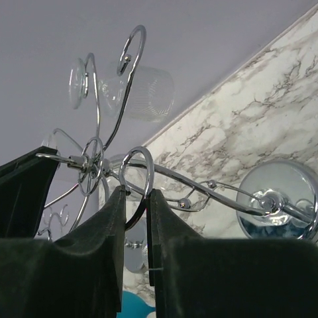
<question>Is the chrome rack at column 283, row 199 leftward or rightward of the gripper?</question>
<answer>For the chrome rack at column 283, row 199, it's right.</answer>
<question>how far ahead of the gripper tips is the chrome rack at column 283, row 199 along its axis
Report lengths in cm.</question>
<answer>It's 13 cm.</answer>
